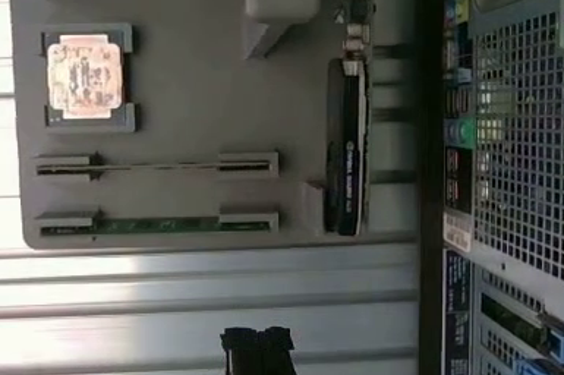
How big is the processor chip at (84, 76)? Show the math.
Physical size ≈ 4.8 cm
Edges: (84, 35), (84, 117)
Apparent size = 117 - 35 = 82 px
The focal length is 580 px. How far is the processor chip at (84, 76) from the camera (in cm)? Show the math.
Depth = focal length * physical size / apparent size = 580 * 4.8 / 82 = 34.0 cm
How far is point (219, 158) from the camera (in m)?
0.345
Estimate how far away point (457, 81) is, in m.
0.332
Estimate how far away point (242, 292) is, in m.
0.376
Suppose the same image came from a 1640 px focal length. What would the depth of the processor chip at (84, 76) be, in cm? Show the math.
Depth = focal length * physical size / apparent size = 1640 * 4.8 / 82 = 96.0 cm
